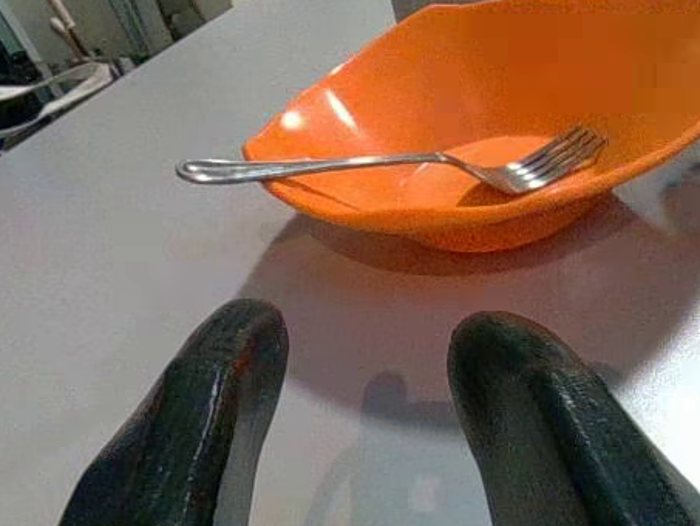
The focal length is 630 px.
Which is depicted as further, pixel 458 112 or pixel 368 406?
pixel 458 112

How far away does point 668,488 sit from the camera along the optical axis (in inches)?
2.44

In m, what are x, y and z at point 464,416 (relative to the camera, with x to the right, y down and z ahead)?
(0.018, 0.025, 0.101)

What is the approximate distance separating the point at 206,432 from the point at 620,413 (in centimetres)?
4.5

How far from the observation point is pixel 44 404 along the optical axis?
0.280 metres

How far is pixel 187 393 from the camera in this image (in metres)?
0.070

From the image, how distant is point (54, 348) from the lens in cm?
31.3

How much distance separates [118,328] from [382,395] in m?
0.154

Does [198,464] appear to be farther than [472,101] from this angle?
No

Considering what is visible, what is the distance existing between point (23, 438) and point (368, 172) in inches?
7.79

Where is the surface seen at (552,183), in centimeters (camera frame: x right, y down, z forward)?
(8.7, -3.4, 28.1)

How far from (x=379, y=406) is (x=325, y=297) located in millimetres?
69

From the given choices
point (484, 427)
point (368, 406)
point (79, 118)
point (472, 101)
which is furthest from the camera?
point (79, 118)

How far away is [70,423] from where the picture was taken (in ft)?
0.867

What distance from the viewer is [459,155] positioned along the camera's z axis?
0.322 meters

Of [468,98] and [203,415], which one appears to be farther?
[468,98]

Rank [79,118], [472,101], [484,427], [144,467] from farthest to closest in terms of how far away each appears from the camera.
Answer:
[79,118]
[472,101]
[484,427]
[144,467]

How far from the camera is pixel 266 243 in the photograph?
327 millimetres

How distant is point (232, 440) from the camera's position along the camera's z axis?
0.068m

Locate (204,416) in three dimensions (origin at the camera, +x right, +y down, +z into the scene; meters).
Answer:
(-0.016, 0.017, 0.067)

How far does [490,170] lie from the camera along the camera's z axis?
292 mm

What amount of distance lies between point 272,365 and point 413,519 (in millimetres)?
111
